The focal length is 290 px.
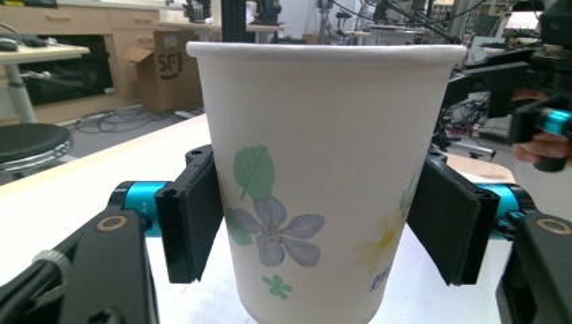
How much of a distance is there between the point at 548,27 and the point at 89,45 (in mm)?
2711

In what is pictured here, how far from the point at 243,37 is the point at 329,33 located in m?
3.82

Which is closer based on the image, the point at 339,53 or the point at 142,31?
the point at 339,53

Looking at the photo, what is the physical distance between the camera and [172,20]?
2127 millimetres

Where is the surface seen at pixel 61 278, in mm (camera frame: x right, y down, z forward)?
(-48, 25, 62)

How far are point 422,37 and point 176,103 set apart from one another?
193.2 cm

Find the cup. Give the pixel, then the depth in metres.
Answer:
(324, 169), 0.066 metres

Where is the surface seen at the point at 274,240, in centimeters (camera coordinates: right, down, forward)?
(-0.3, 2.2, 7.9)

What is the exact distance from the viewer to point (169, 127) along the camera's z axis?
54.7 centimetres

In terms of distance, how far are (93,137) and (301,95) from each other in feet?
7.58

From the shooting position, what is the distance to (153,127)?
2181 millimetres

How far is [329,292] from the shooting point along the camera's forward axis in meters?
0.08

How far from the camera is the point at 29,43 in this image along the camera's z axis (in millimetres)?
1238

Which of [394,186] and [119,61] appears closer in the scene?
[394,186]

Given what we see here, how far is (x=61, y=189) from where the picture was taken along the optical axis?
327 mm

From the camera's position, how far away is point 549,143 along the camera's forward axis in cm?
25.5

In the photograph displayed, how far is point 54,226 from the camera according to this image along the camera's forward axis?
27.2 cm

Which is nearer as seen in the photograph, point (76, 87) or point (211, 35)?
point (211, 35)
